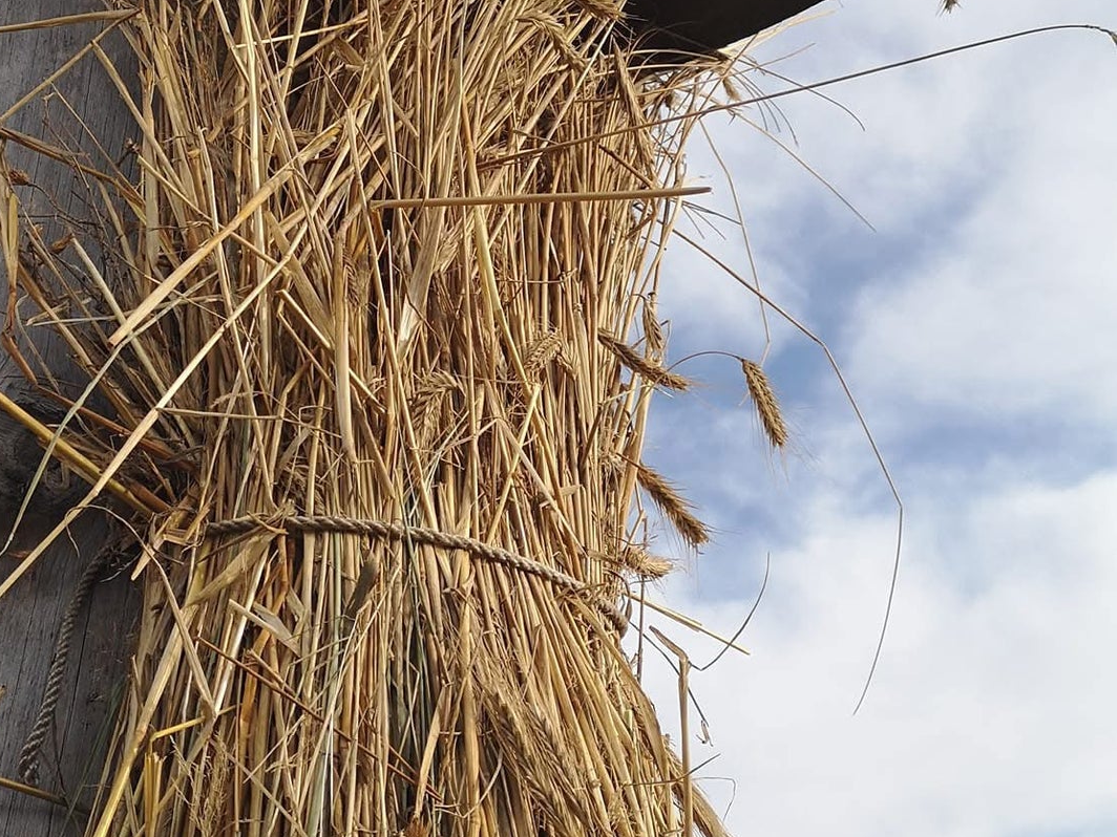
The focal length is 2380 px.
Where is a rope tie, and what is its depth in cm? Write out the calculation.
Pixel: (420, 542)
Opposite edges: (213, 521), (610, 586)
Size in pixels = sqrt((610 - 213)**2 + (586 - 521)**2) = 402 px
True size ~ 28.0 cm
Distance = focal length * true size / size in pixels = 2380 * 28.0 / 402 = 165.8 cm
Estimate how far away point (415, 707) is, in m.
1.60
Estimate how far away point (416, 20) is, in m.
1.88
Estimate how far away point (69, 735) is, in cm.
175.2
